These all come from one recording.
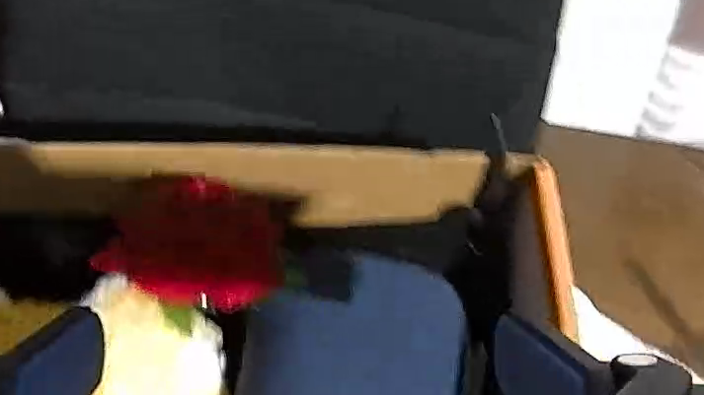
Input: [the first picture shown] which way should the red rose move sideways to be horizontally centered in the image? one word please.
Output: Right.
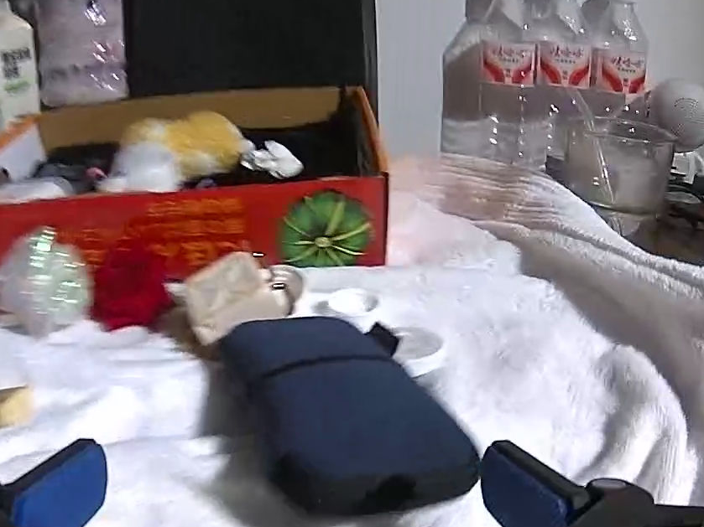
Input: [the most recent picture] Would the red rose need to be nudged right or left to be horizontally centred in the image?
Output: Right.
